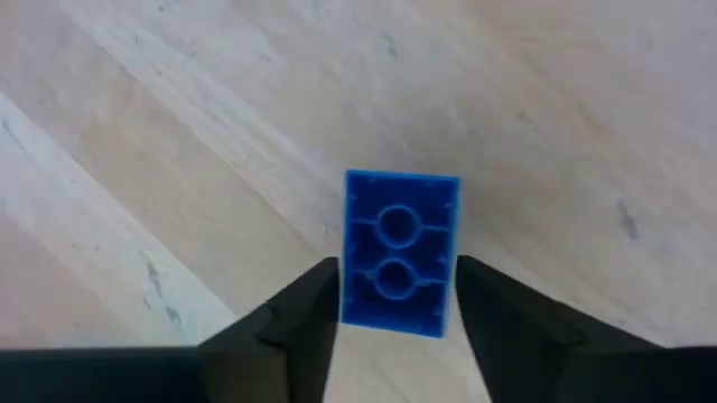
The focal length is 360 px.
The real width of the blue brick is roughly 0.030 meters.
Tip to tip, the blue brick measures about 0.044 meters.
